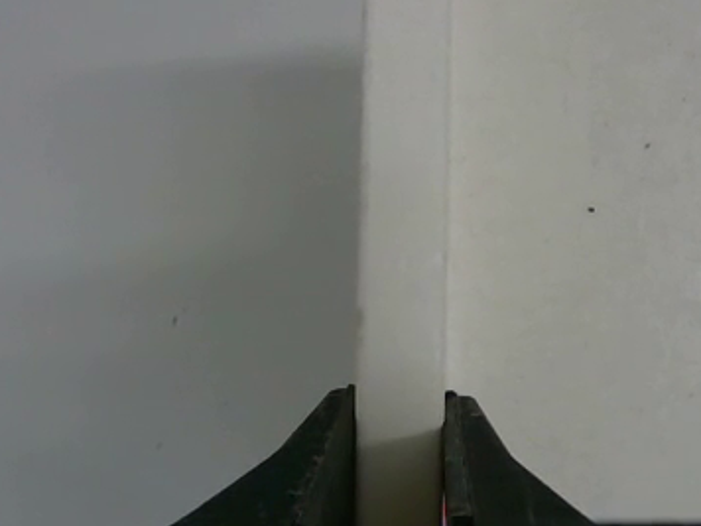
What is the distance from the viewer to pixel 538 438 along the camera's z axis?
155 mm

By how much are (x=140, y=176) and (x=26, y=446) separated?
0.15m

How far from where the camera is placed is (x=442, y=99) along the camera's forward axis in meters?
0.13

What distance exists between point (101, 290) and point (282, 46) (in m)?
0.16

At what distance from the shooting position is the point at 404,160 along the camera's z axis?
12.8 centimetres

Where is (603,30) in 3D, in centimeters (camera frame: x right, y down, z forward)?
(5.2, -4.8, 15.7)

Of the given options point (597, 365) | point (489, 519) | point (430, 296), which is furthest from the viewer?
point (597, 365)

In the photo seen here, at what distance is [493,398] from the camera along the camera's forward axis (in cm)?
15.6

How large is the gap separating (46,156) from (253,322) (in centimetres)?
13.9

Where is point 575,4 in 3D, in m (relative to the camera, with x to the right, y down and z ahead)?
(0.047, -0.053, 0.158)

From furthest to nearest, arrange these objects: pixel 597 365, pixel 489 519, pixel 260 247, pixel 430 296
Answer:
pixel 260 247 → pixel 597 365 → pixel 430 296 → pixel 489 519

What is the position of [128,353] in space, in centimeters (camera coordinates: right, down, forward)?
(-11.5, 4.8, 41.6)

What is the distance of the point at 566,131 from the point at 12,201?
349 mm

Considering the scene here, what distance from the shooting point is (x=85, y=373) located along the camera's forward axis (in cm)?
41.8

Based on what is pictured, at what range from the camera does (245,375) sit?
40.8 cm

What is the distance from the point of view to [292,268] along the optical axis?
0.41 m

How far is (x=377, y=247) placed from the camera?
127 millimetres

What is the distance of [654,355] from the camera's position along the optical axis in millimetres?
154

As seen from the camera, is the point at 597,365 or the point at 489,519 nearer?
the point at 489,519

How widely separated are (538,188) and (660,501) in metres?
0.07

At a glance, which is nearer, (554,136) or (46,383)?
(554,136)

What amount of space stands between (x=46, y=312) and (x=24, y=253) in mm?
33
